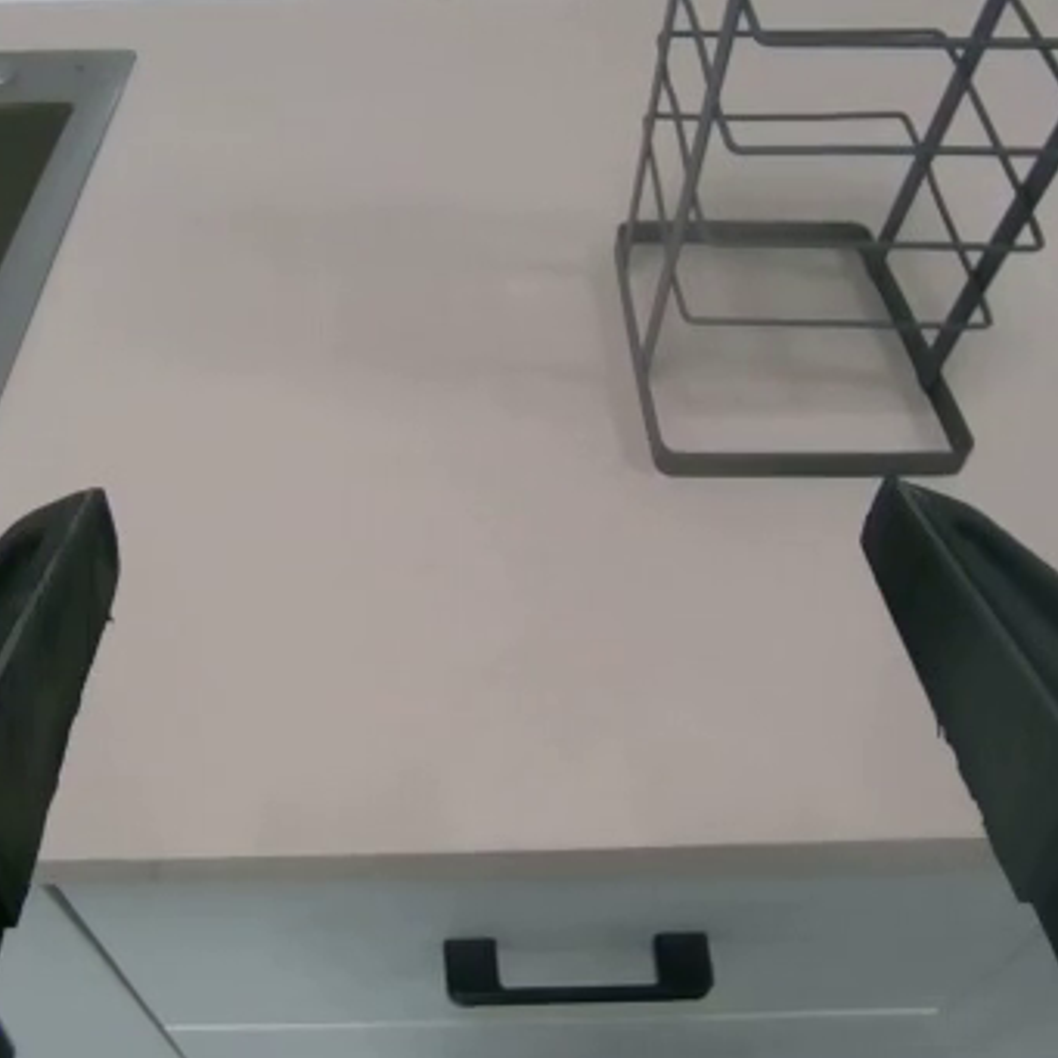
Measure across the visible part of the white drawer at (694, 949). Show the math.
Real size ~ 37.6 cm
Endpoints: (110, 954), (1019, 947)
Size in pixels = sqrt((1019 - 110)**2 + (954 - 947)**2) = 909 px
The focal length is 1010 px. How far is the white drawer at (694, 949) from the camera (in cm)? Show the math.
Depth = focal length * real size / size in pixels = 1010 * 37.6 / 909 = 41.8 cm
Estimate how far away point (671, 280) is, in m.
0.403
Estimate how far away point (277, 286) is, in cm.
46.8
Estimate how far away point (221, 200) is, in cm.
51.4
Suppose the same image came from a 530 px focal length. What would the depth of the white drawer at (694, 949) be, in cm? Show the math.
Depth = focal length * real size / size in pixels = 530 * 37.6 / 909 = 21.9 cm
